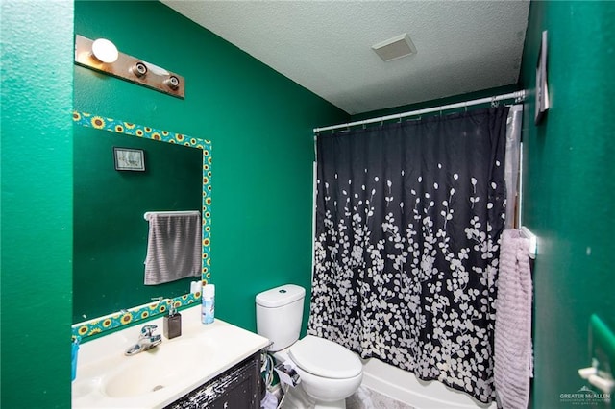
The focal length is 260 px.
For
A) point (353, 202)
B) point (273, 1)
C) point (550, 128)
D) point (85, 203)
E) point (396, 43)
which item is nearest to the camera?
point (550, 128)

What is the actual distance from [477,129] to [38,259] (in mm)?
2129

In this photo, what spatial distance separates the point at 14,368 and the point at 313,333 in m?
2.10

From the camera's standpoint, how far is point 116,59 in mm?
1123

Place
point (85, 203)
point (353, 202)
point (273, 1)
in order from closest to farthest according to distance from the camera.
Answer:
point (85, 203), point (273, 1), point (353, 202)

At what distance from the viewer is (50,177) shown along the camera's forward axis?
48cm

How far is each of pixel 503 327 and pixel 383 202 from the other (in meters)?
1.07

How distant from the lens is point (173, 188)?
136 centimetres

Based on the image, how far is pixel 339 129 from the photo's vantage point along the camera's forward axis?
8.55ft

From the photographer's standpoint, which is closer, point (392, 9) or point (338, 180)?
point (392, 9)

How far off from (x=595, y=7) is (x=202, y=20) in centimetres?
162

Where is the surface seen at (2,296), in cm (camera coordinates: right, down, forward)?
(-49, 15, 42)

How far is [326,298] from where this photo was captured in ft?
7.54

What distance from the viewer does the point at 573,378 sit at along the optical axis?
539 millimetres

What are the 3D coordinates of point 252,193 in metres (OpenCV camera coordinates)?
(-0.38, -0.08, 1.79)

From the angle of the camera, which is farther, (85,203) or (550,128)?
(85,203)

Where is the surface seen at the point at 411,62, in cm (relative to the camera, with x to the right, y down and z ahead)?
(73, -99, 183)

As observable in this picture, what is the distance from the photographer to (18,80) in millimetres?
443

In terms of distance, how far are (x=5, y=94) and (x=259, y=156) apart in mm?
1441

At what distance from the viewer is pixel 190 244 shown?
142 cm

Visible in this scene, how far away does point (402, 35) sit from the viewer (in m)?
1.52

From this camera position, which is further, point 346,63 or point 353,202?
point 353,202

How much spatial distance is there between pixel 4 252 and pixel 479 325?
218 cm
